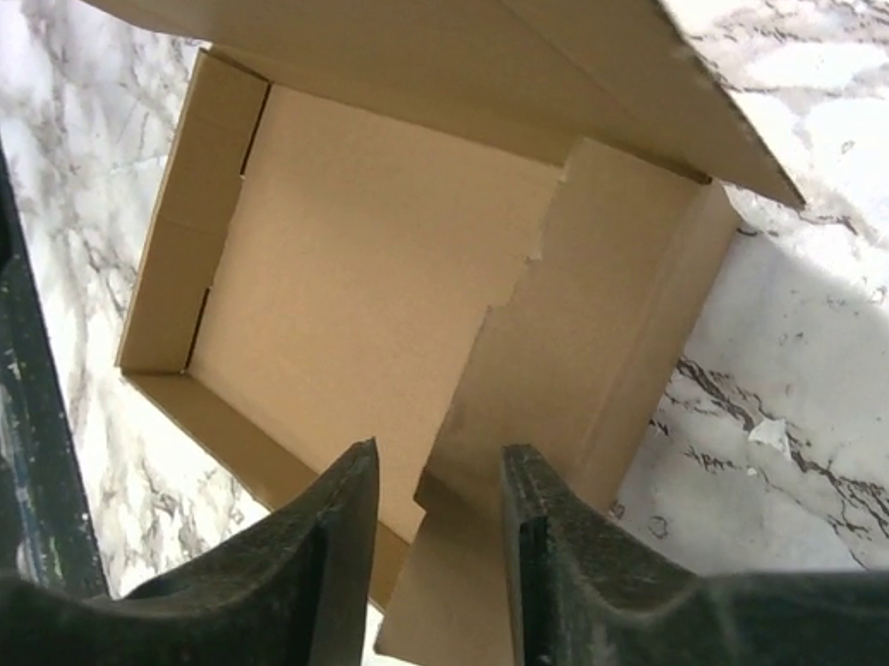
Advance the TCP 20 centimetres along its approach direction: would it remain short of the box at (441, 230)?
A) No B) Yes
A

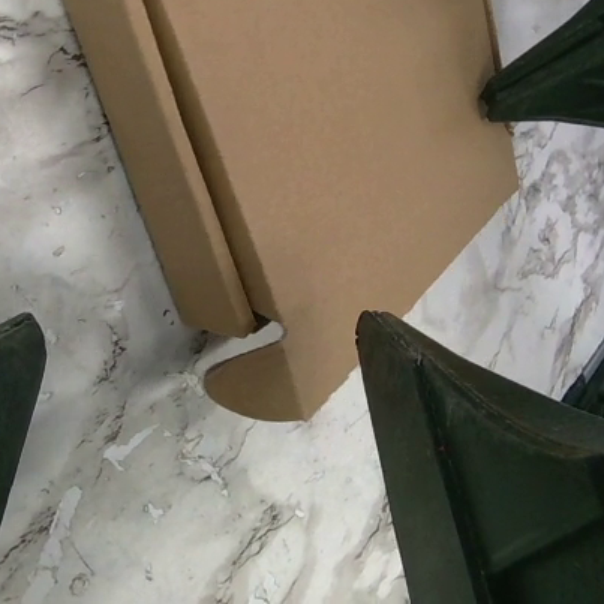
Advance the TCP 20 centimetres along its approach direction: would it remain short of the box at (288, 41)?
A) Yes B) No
B

